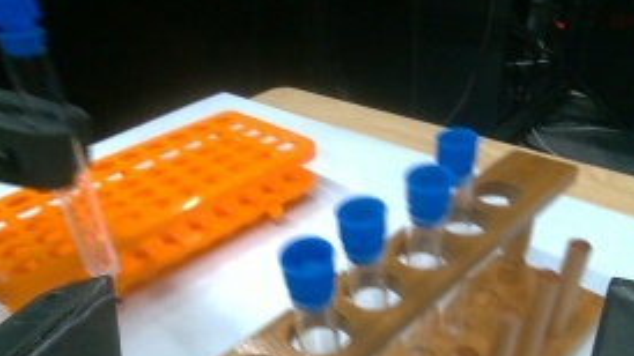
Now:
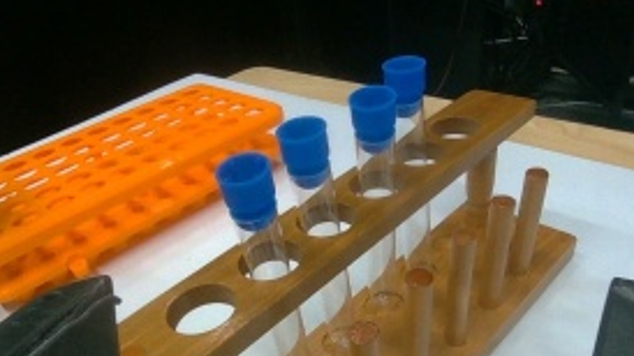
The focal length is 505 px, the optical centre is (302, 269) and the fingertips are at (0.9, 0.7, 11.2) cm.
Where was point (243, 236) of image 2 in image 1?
[297, 309]
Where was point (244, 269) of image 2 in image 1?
[292, 338]
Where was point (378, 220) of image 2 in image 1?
[425, 294]
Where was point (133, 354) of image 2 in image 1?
out of view
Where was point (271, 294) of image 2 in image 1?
out of view
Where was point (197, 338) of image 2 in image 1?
out of view
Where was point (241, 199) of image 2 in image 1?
[303, 286]
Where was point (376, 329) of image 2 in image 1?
out of view
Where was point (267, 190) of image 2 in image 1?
[329, 280]
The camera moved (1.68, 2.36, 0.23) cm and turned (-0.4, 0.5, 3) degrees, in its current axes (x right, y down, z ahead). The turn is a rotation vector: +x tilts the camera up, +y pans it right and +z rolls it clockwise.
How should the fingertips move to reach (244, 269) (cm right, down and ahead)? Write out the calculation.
In image 1: (292, 338)
Lens distortion: small
With the camera's turn undone = (292, 338) rotated by (0.4, -0.5, -3) degrees = (291, 335)
Shift in y = 335 − 269 = 66 px
Pixels from centre = 335 − 269 = 66 px
Depth = (focal length × move down − pixels from centre × move ahead) ÷ shift = (505 × 2.36 − 66 × 0.23) ÷ 66 = (1191.8 − 15.18) ÷ 66 = 1176.62 ÷ 66 = 17.8 cm
Right of the camera = (x − centre x) × depth ÷ focal length = (244 − 302) × 17.8 ÷ 505 = -2.0 cm
Down from the camera = (y − centre y) × depth ÷ focal length = (269 − 269) × 17.8 ÷ 505 = 0.0 cm
Offset = (right, down, depth) − fingertips = (-2.0, 0.0, 17.8) − (0.9, 0.7, 11.2) = (-2.9, -0.7, 6.6) cm
Would closing now pinch that exact spot? no
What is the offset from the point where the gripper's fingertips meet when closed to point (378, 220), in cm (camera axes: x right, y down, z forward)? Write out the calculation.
In image 1: (425, 294)
Lens distortion: small
With the camera's turn undone = (425, 294) rotated by (0.4, -0.5, -3) degrees = (421, 284)
Shift in y = 284 − 220 = 64 px
Pixels from centre = 284 − 269 = 15 px
Depth = (focal length × move down − pixels from centre × move ahead) ÷ shift = (505 × 2.36 − 15 × 0.23) ÷ 64 = (1191.8 − 3.45) ÷ 64 = 1188.35 ÷ 64 = 18.6 cm
Right of the camera = (x − centre x) × depth ÷ focal length = (378 − 302) × 18.6 ÷ 505 = 2.8 cm
Down from the camera = (y − centre y) × depth ÷ focal length = (220 − 269) × 18.6 ÷ 505 = -1.8 cm
Offset = (right, down, depth) − fingertips = (2.8, -1.8, 18.6) − (0.9, 0.7, 11.2) = (1.9, -2.5, 7.4) cm
Would closing now pinch that exact spot? no
